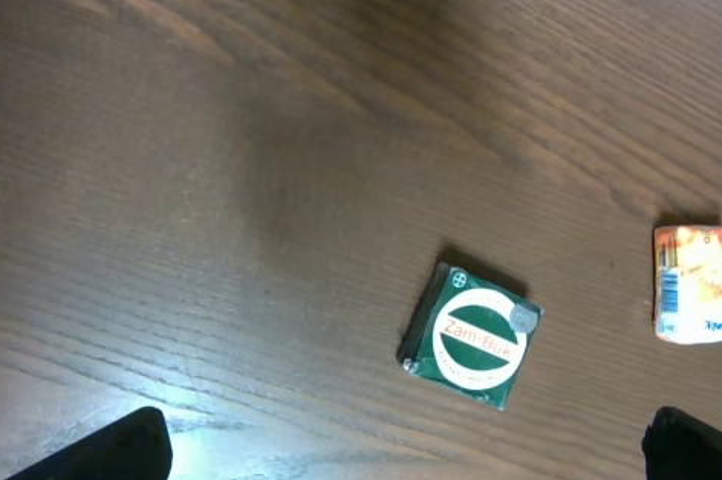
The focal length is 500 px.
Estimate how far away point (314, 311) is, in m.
0.27
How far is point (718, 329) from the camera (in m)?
0.32
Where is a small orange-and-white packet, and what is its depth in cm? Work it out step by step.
Pixel: (699, 297)
Opposite edges: (700, 227), (700, 343)
Size in the image = 343 − 227 = 116 px
Actual size ≈ 7.5 cm
Distance from the camera = focal length × actual size ÷ size in the image = 500 × 7.5 ÷ 116 = 32.3 cm
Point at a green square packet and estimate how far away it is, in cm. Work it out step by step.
Pixel: (465, 344)
Opposite edges: (448, 385), (491, 283)
Size in the image = √((491 − 448)² + (385 − 283)²) = 111 px
Actual size ≈ 5.9 cm
Distance from the camera = focal length × actual size ÷ size in the image = 500 × 5.9 ÷ 111 = 26.6 cm
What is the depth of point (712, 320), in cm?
31.6
